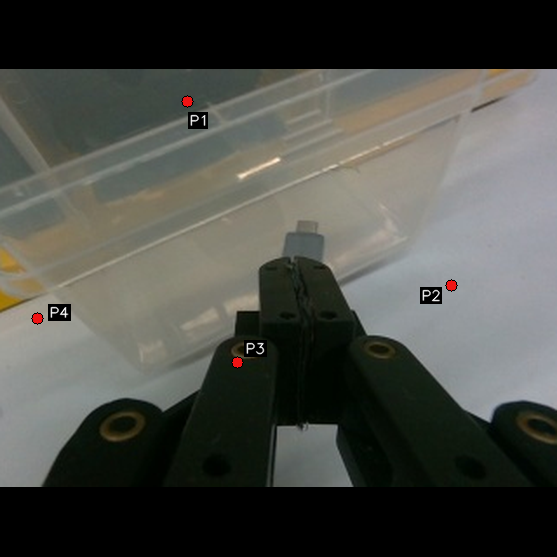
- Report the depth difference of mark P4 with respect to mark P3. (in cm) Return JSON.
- {"value_cm": 9.6}
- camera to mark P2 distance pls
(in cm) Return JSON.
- {"value_cm": 16.1}
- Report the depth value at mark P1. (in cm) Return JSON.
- {"value_cm": 15.2}
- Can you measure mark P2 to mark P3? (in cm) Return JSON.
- {"value_cm": 12.1}
